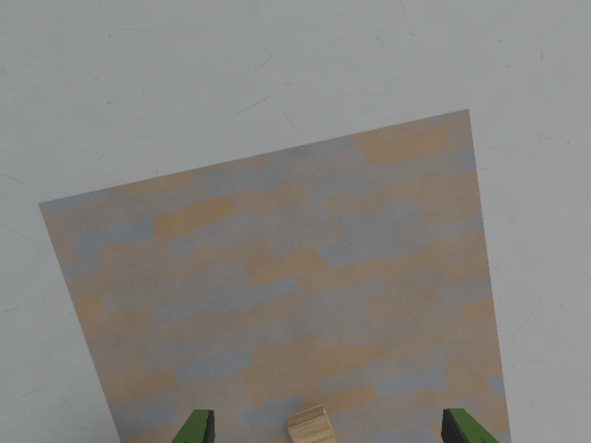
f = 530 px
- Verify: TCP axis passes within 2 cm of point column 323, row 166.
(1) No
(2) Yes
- 1
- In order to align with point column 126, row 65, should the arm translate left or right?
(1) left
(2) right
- 1
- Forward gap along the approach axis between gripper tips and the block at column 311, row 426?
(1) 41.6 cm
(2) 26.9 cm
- 2
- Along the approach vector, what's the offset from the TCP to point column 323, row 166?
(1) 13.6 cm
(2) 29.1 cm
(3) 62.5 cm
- 2
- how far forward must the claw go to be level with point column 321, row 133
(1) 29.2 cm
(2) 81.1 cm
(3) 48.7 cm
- 1
